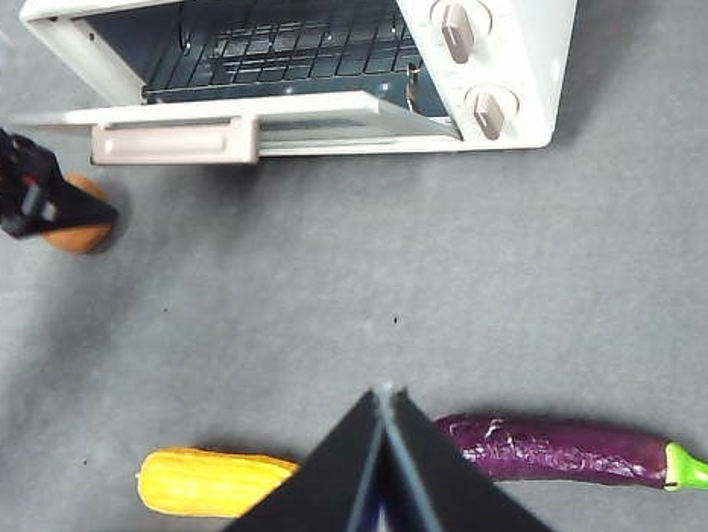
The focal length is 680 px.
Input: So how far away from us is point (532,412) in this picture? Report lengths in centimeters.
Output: 43.0
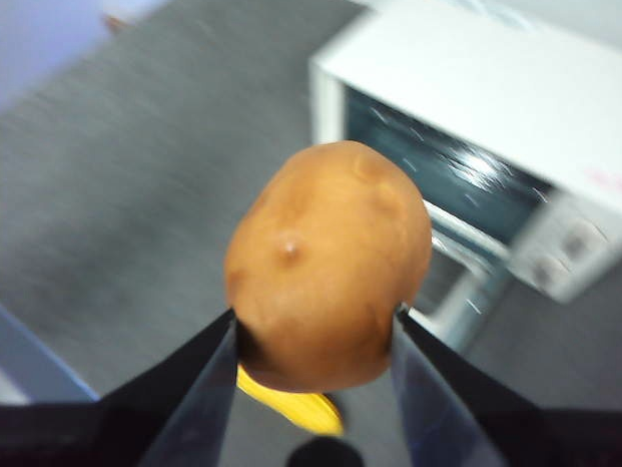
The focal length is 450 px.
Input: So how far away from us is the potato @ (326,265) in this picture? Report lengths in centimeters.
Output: 11.4
